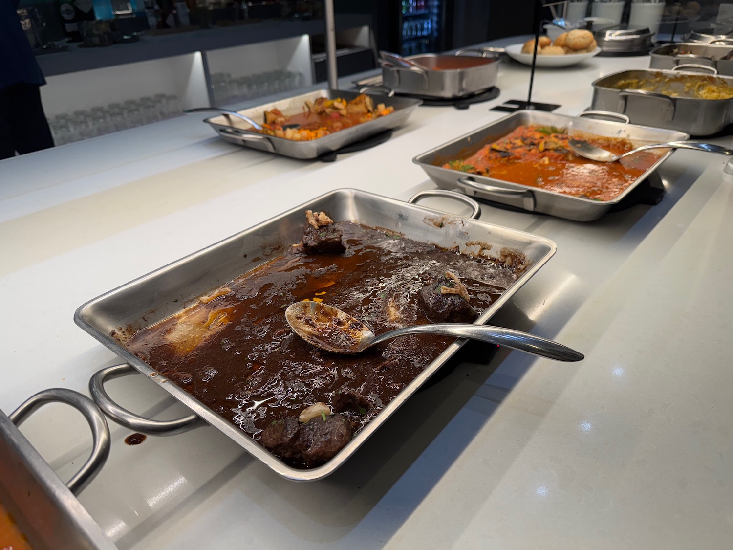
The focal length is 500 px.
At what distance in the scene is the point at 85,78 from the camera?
268cm

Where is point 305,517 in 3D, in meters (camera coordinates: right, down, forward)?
(-0.06, 0.25, 0.51)

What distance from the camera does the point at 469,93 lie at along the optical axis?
193 centimetres

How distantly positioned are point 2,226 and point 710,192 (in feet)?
5.46

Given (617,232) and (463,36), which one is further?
(463,36)

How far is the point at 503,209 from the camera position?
3.70ft

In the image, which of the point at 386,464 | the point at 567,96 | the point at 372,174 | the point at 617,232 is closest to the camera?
the point at 386,464

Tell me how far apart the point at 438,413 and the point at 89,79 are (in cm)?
288

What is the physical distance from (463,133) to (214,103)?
6.74ft

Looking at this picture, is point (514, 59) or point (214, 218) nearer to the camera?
point (214, 218)

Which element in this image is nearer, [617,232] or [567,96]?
[617,232]

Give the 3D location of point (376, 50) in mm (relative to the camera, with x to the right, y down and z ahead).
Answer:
(68, -1612, 3613)

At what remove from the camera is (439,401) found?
0.64m

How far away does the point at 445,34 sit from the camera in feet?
16.1

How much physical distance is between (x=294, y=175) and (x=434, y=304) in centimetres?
79

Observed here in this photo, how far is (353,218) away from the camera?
103 centimetres

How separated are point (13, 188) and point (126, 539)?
122 cm

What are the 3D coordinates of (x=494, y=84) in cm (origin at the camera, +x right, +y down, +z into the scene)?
(52, -77, 203)

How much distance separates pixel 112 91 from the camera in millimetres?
2814

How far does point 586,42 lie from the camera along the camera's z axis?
2.23 metres

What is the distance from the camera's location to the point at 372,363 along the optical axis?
638 millimetres

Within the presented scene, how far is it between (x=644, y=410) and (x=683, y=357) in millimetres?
139

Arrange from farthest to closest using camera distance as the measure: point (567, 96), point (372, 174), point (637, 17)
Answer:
1. point (637, 17)
2. point (567, 96)
3. point (372, 174)
